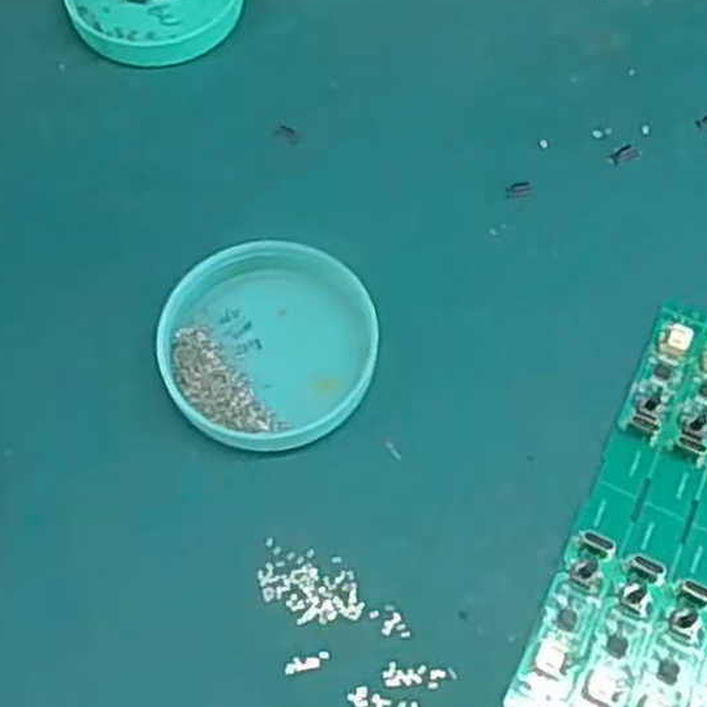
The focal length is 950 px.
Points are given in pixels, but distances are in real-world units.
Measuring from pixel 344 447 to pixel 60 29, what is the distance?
0.662 feet

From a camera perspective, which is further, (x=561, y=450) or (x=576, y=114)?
(x=576, y=114)

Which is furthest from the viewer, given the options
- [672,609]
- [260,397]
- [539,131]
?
[539,131]

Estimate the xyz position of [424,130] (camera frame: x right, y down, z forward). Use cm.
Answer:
(2.5, -8.0, 33.5)

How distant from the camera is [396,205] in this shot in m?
0.319

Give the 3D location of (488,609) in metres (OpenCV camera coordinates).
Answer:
(0.036, 0.069, 0.262)

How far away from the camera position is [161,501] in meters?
0.275

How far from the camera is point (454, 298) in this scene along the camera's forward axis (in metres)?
0.303

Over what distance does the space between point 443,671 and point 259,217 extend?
15.3cm

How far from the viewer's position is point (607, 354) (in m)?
0.295

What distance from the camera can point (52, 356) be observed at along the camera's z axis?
0.296 metres

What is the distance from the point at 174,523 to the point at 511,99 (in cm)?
19.1

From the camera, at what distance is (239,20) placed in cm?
35.5

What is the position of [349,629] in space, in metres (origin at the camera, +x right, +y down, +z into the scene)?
(-0.001, 0.073, 0.260)

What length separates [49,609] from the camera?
0.868 ft

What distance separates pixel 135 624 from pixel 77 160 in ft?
0.525

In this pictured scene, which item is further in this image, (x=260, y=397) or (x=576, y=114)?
(x=576, y=114)

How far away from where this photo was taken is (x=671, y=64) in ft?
1.146

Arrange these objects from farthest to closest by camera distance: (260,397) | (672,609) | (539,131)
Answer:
1. (539,131)
2. (260,397)
3. (672,609)

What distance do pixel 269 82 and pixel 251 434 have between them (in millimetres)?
138

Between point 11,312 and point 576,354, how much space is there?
17.9 cm

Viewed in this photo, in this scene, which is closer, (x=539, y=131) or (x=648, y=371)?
(x=648, y=371)

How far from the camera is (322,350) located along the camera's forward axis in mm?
296
